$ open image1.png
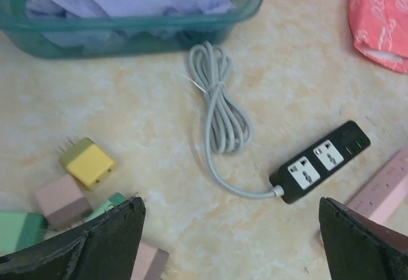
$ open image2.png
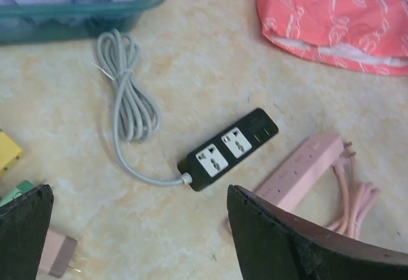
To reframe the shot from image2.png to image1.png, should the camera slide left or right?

left

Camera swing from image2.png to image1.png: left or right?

left

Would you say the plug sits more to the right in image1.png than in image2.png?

yes

